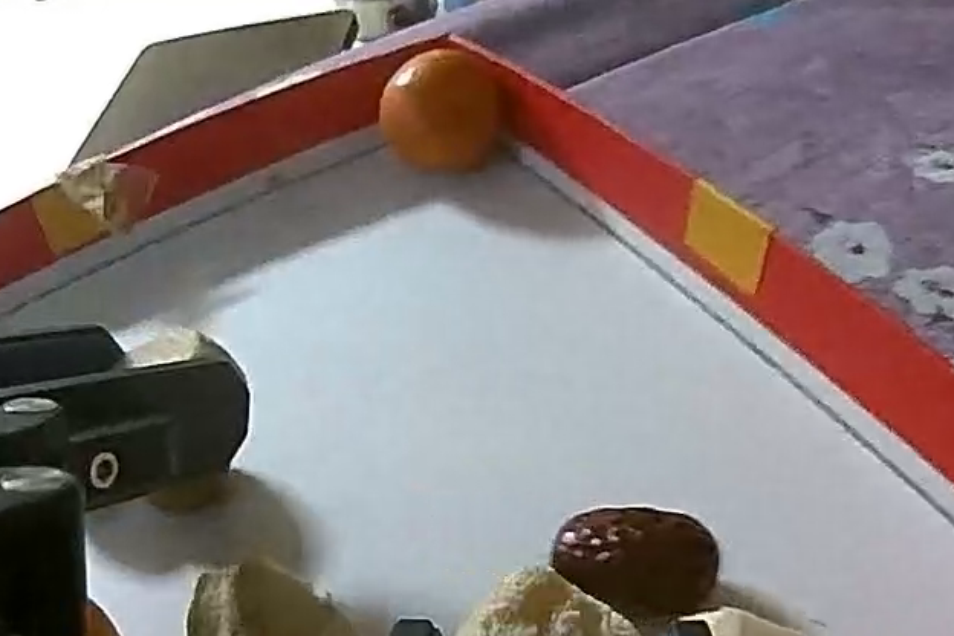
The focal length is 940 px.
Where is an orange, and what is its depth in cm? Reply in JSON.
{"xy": [444, 97], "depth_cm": 24.4}
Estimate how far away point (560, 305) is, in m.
0.217
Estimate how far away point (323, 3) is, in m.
2.029
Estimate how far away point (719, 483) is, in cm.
17.9
